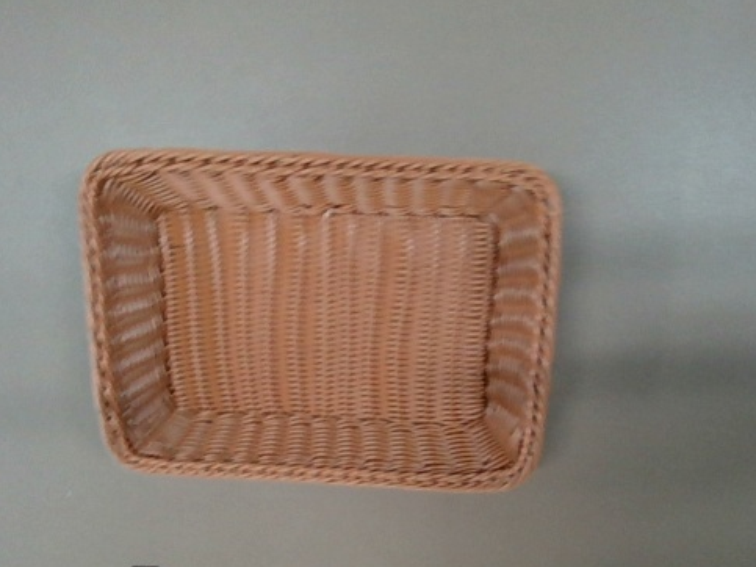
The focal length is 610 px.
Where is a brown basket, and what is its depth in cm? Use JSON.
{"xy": [316, 318], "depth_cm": 50.6}
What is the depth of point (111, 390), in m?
0.469
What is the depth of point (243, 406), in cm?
52.7
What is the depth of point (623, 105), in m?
0.459
